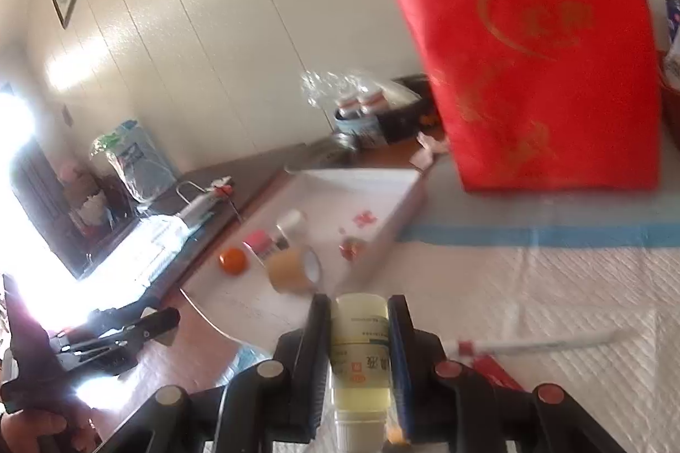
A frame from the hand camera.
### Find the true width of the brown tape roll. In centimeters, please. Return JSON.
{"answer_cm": 6.2}

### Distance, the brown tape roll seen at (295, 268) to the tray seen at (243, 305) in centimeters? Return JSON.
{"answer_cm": 11.1}

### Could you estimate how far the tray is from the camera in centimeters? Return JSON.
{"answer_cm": 42.6}

